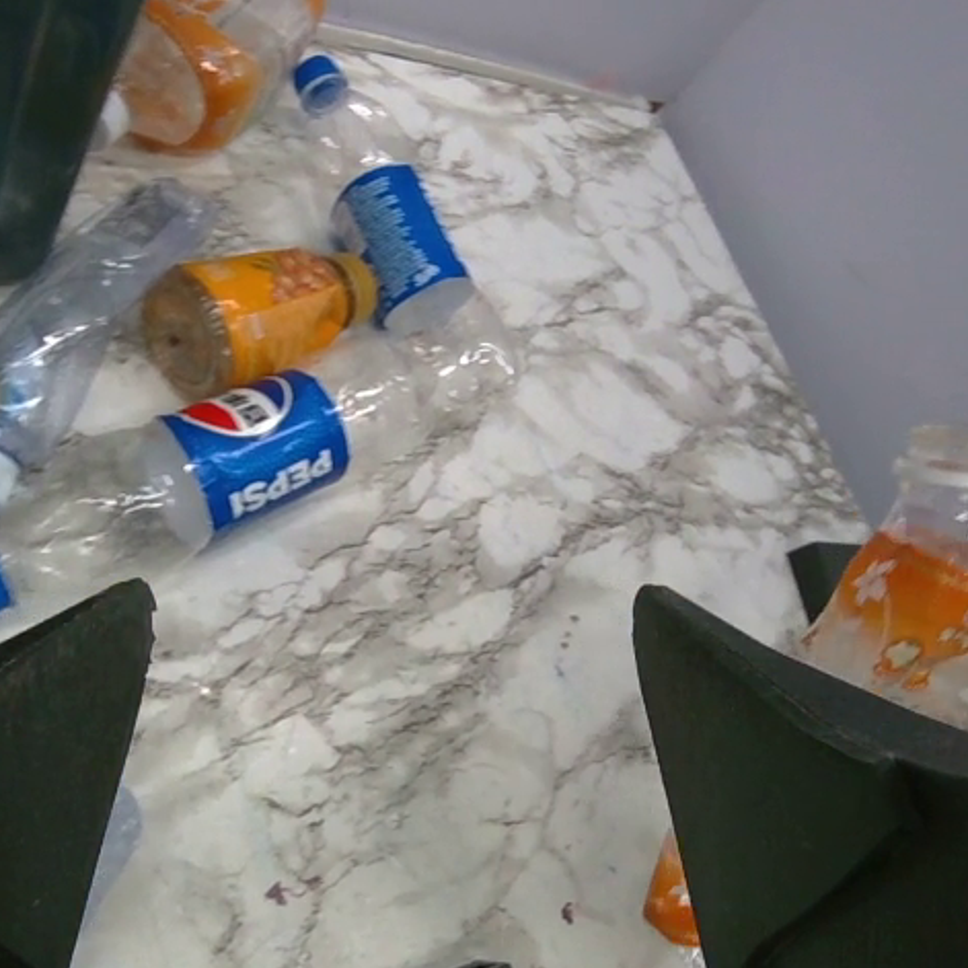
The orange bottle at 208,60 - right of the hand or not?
No

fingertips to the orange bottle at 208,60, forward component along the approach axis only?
Roughly 0.342 metres ahead of the tips.

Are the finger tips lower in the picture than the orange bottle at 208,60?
Yes.

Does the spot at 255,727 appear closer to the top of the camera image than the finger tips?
No.

